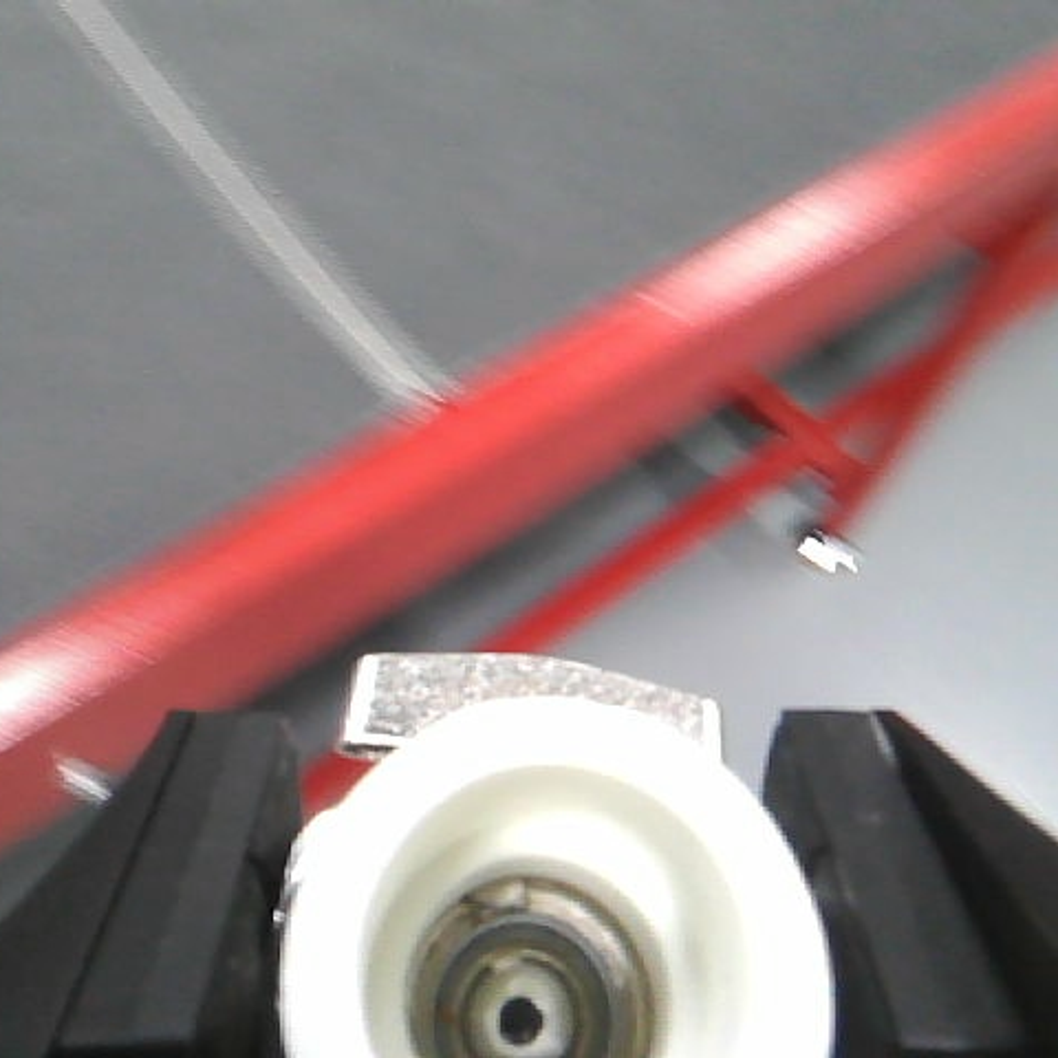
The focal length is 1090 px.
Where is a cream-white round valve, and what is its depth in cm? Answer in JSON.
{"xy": [547, 882], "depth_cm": 10.3}
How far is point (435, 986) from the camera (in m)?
0.097
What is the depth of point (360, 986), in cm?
8.5
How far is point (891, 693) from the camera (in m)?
1.654
